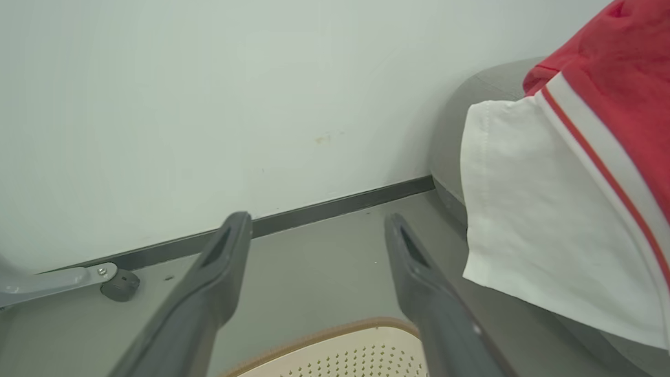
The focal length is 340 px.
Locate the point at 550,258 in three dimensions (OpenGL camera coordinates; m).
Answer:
(0.148, -0.048, -0.229)

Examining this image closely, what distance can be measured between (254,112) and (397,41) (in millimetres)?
283

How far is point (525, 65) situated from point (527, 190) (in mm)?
495

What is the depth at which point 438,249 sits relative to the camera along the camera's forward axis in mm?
711

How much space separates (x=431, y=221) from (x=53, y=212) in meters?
0.753

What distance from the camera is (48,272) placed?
54.2 centimetres

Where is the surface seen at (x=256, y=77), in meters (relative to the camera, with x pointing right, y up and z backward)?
(-0.129, 0.182, -0.548)

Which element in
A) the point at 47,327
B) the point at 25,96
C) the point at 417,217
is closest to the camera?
the point at 25,96

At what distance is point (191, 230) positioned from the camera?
0.656 m

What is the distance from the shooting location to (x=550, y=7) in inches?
27.24

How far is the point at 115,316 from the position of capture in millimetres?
555

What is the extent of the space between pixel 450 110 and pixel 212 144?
0.455m

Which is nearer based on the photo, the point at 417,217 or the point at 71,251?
the point at 71,251

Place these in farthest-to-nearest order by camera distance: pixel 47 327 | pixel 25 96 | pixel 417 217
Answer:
pixel 417 217
pixel 47 327
pixel 25 96

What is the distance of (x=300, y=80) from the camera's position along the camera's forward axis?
581 mm

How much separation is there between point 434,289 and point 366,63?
580mm

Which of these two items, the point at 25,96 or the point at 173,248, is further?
the point at 173,248

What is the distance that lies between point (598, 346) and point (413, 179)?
475 millimetres

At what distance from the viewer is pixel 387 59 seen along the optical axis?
2.050 feet

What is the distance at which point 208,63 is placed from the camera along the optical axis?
1.664 feet

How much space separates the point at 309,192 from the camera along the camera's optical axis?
2.377ft

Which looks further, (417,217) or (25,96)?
(417,217)

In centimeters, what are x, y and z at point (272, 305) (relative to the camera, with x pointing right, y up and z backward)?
(-11.3, -21.5, -59.0)
